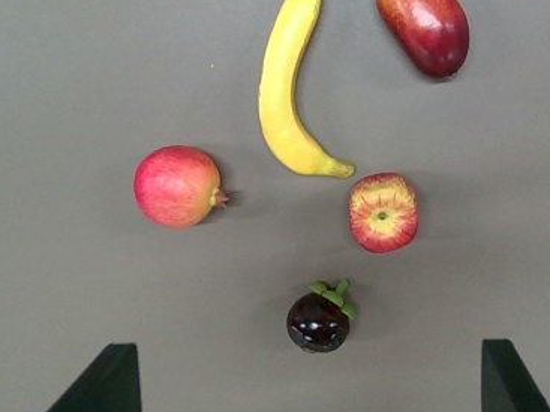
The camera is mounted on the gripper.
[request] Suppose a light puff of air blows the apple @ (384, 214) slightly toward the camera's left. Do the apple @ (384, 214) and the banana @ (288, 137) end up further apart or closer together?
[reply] closer together
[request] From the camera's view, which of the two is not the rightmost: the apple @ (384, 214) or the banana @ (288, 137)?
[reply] the banana
